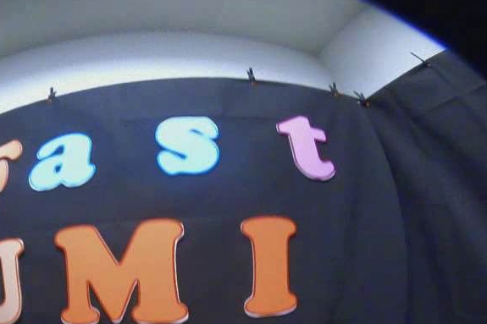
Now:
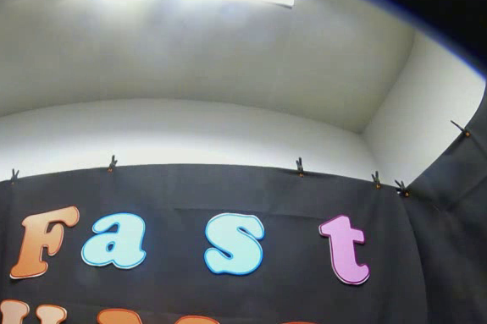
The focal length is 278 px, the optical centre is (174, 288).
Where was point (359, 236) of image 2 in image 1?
[320, 135]
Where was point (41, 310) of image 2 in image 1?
out of view
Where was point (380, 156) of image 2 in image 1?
[338, 75]
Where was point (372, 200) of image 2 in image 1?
[331, 107]
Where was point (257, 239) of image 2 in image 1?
[212, 139]
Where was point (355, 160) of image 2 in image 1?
[311, 76]
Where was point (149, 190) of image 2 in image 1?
[92, 109]
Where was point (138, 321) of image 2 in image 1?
[97, 235]
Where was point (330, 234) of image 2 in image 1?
[289, 132]
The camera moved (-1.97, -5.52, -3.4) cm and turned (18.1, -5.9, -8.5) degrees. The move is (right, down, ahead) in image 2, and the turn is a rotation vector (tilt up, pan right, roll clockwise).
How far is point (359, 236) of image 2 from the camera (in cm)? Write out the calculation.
Match in image 1: (320, 135)
Lens distortion: too large to triangulate
Depth by eye ≈ 80.0 cm
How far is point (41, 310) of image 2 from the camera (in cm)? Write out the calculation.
Match in image 1: out of view, so can't triangulate
Depth by eye ≈ 83.8 cm
